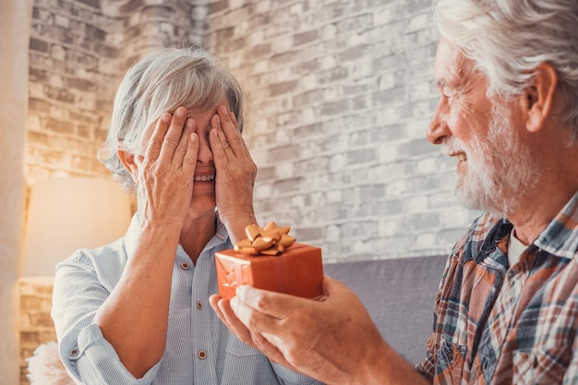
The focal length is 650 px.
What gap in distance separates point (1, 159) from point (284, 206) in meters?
1.23

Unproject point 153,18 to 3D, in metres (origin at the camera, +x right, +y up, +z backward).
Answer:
(-0.68, 0.87, -3.25)

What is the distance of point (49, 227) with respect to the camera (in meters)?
2.65

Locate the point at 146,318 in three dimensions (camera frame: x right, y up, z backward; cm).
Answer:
(-27, -24, -124)

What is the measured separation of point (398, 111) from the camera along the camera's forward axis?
2.60 meters

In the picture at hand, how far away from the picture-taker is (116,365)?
1.20 m

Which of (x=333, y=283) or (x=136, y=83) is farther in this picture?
(x=136, y=83)

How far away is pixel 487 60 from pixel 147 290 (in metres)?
0.75

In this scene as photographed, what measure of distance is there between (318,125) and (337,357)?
1.94 m

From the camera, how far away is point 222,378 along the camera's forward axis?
1353 mm

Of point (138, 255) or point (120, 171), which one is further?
point (120, 171)

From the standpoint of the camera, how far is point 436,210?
2.47 meters

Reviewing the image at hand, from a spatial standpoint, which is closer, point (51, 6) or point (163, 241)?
point (163, 241)

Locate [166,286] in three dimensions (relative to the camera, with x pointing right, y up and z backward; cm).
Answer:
(-24, -19, -129)

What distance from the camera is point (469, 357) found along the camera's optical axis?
3.57 feet

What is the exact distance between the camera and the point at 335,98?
111 inches

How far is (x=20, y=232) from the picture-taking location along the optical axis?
2727mm

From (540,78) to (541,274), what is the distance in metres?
0.31

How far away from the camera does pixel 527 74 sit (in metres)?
1.03

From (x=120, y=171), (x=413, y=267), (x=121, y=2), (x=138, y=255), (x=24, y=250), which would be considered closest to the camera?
(x=138, y=255)

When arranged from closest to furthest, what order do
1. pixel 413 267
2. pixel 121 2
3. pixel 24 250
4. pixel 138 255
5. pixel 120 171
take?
pixel 138 255 → pixel 120 171 → pixel 413 267 → pixel 24 250 → pixel 121 2

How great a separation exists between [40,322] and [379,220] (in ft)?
5.24

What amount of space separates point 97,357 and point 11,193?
175cm
